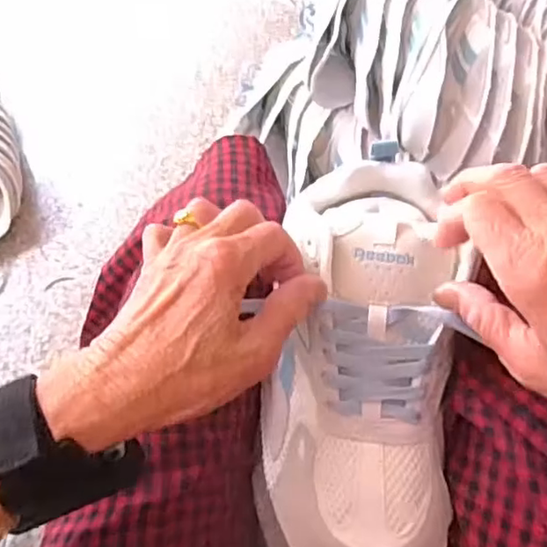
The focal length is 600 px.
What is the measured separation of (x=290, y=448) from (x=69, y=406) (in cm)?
14.5

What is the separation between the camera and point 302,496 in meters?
0.349

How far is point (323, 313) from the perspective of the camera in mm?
343

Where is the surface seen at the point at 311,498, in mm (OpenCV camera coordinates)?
(20, 122, 346)

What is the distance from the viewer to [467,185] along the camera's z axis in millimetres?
317

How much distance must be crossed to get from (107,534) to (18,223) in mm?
722

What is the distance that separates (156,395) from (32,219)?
777 millimetres

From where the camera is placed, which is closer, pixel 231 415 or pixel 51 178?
pixel 231 415

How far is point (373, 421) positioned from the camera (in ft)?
1.112

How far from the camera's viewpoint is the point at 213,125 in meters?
1.070

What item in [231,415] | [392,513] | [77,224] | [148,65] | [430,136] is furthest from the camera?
[148,65]

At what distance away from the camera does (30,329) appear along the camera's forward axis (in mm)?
852

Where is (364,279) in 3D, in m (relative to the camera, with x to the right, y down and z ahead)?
(0.051, 0.002, 0.343)

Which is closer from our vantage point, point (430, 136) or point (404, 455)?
point (404, 455)

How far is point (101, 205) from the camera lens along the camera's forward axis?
97.2cm

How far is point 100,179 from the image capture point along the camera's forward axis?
1006 mm

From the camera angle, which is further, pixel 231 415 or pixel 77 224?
pixel 77 224

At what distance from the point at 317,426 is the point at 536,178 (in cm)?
17.6

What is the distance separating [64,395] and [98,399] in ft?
0.050

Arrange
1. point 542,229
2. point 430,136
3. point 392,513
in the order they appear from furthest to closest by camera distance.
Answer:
point 430,136 > point 392,513 > point 542,229

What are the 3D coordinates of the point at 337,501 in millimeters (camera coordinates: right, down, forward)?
(33, 120, 335)

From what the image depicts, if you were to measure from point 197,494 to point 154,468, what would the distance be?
0.096 feet

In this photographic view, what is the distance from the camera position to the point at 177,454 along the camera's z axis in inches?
13.81
